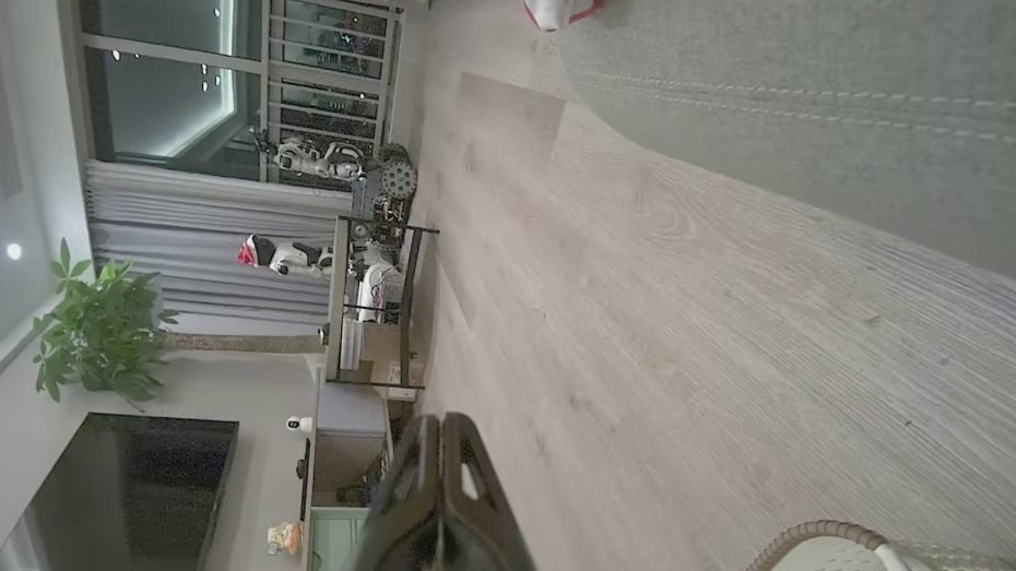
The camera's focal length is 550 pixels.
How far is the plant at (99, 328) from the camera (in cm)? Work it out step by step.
Actual size ≈ 85.6 cm
Edges: (39, 317), (163, 340)
Apparent size = √((163 - 39)² + (340 - 317)²) = 126 px
Distance = focal length · actual size / apparent size = 550 · 85.6 / 126 = 373.7 cm
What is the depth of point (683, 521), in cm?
74.6
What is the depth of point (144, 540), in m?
2.31
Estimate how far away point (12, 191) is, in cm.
350.3
